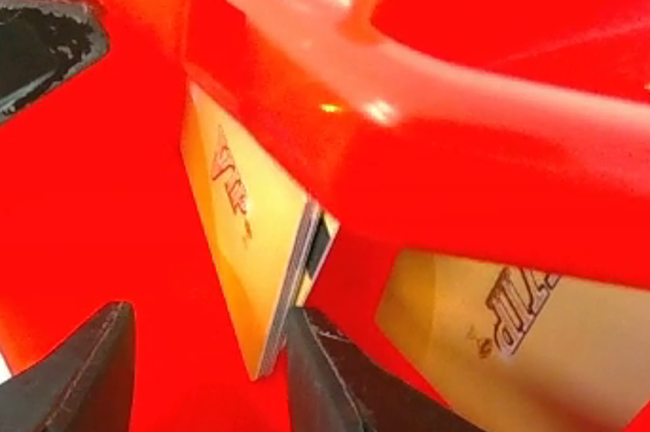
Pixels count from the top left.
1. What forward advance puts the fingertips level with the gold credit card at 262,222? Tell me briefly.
Around 0.019 m forward.
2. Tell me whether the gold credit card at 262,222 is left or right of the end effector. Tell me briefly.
Hmm, right.
